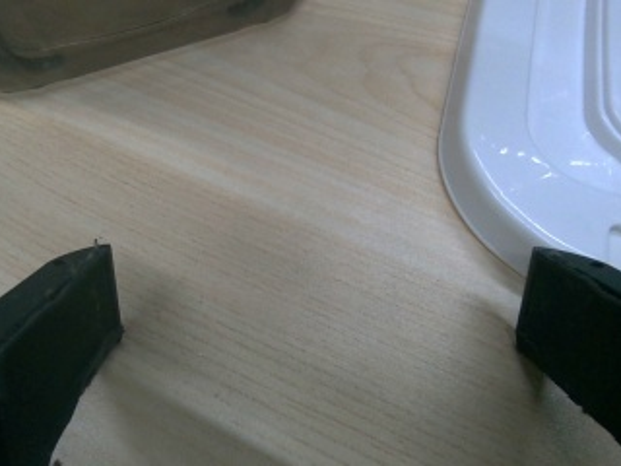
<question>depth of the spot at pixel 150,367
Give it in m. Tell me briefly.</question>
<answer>0.092 m or so.</answer>
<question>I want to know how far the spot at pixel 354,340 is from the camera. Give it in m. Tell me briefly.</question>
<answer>Somewhere near 0.098 m.</answer>
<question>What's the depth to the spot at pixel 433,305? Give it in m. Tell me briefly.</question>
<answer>0.103 m from the camera.</answer>
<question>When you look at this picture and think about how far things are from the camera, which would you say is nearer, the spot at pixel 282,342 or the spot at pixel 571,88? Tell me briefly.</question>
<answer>The spot at pixel 282,342.</answer>
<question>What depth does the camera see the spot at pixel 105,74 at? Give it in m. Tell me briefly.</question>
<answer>Around 0.132 m.</answer>
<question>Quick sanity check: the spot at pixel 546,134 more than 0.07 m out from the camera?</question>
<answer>yes</answer>
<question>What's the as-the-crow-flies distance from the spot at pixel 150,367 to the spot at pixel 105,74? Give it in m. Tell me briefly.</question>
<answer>About 0.096 m, straight-line.</answer>
